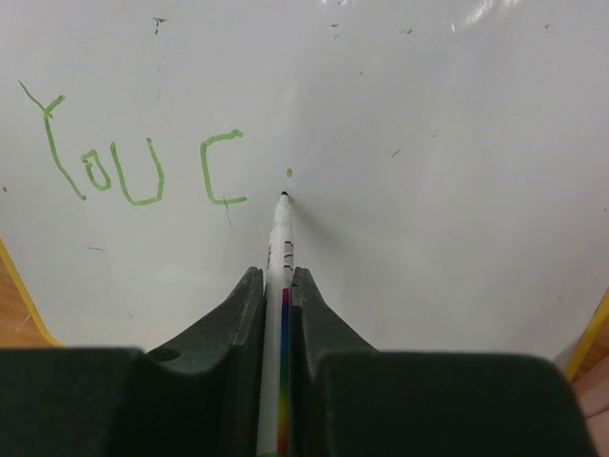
nearer to lens (the spot at x=257, y=207 / the white marker) = the white marker
